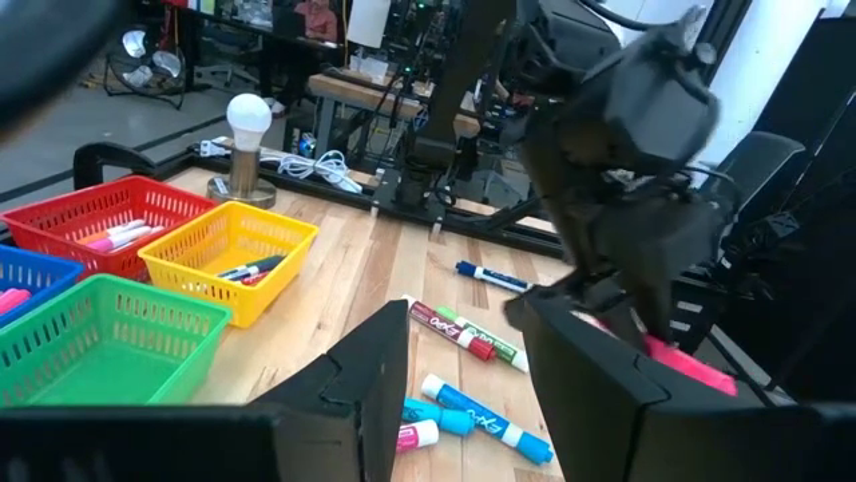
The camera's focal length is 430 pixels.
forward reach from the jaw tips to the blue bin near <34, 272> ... 213 mm
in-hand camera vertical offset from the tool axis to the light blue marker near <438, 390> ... 195 mm down
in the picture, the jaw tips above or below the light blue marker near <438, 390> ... above
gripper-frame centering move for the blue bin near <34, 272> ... 324 mm to the left, 81 mm down
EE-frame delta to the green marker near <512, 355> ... 76 mm to the right, 212 mm down, 297 mm forward
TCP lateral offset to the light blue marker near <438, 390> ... 5 mm to the left
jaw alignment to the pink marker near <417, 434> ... 21 mm to the left, 196 mm down
